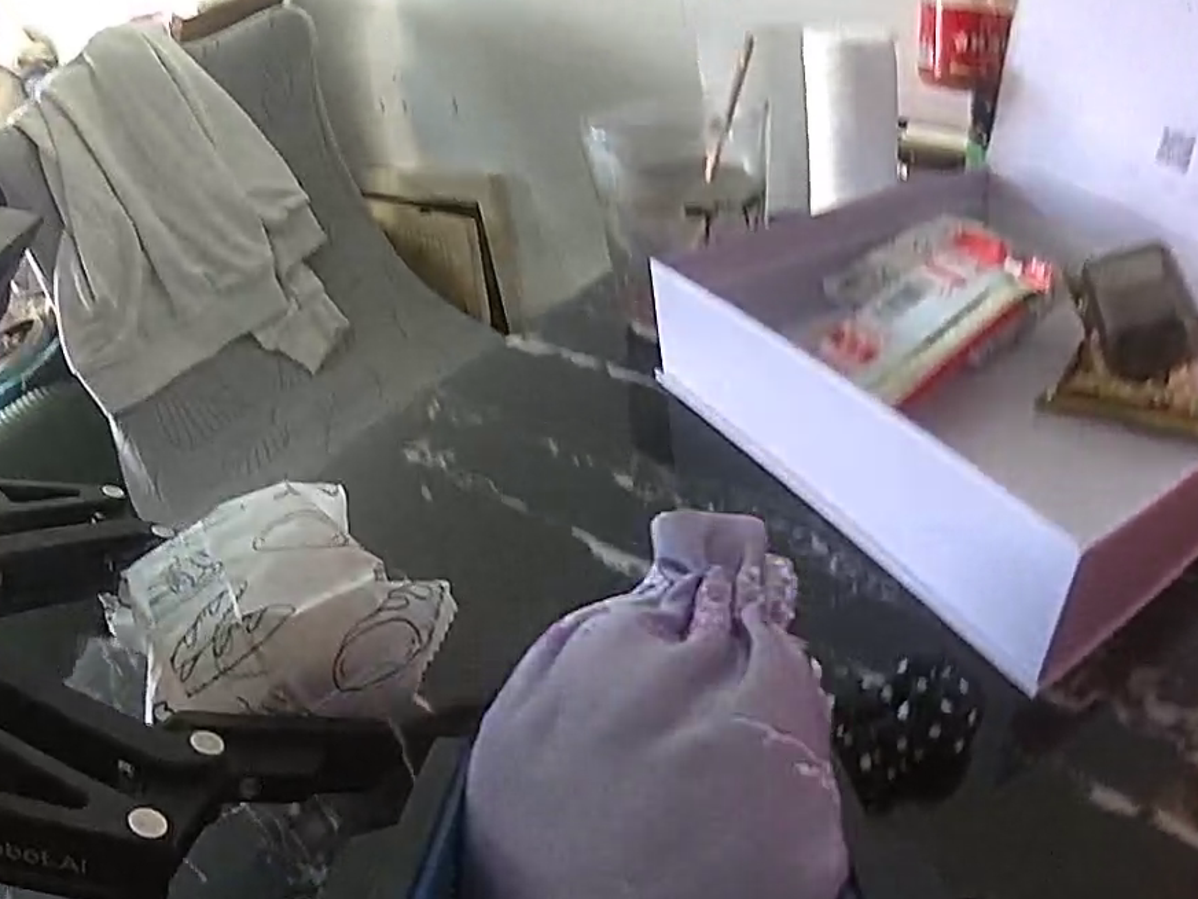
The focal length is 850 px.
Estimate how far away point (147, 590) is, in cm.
18.0
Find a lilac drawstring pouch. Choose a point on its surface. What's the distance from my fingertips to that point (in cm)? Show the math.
Where the fingertips would meet: at (636, 769), depth ≈ 12.9 cm
Lilac drawstring pouch: at (651, 800), depth ≈ 8.9 cm
Forward = object depth - fingertip depth = 8.9 - 12.9 = -4.0 cm
Right of the fingertips ≈ 0.1 cm
Down from the fingertips ≈ -0.8 cm
Distance = √(forward² + right² + down²) = √((-4.0)² + 0.1² + (-0.8)²) = 4.1 cm
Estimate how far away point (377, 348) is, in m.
0.951
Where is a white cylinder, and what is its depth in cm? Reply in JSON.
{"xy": [851, 68], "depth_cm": 39.0}
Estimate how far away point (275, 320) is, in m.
0.884
